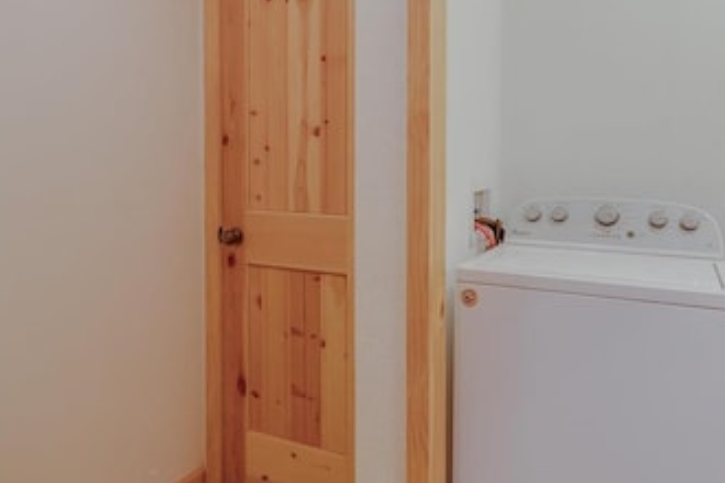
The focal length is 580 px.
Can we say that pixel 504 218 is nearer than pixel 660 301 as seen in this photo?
No

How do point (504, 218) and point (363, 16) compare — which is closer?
point (363, 16)

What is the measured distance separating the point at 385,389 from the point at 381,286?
273mm

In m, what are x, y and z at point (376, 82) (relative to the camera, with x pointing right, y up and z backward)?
(0.04, 0.42, -1.47)

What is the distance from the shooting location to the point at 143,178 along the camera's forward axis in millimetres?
1963

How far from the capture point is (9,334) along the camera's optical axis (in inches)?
63.7

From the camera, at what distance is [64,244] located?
5.68 ft

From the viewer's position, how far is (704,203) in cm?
202

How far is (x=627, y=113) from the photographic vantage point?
2089mm

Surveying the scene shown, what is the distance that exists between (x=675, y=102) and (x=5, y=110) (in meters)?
2.13

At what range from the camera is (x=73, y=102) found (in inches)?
66.6

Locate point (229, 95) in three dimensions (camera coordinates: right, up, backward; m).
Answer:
(-0.51, 0.56, -2.15)

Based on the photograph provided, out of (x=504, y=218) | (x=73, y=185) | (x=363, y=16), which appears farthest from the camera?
(x=504, y=218)

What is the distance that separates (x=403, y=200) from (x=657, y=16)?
50.4 inches

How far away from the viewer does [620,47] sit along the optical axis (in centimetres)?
206

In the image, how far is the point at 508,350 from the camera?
5.40 ft

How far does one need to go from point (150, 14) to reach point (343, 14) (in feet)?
2.18

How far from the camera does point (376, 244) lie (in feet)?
5.06

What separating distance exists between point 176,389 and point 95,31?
4.21 feet

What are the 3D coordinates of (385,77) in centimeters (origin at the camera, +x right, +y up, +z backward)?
(6, 43, -145)

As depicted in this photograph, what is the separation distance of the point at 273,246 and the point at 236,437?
2.51 feet

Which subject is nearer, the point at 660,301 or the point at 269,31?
the point at 660,301

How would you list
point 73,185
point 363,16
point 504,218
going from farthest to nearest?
point 504,218 → point 73,185 → point 363,16
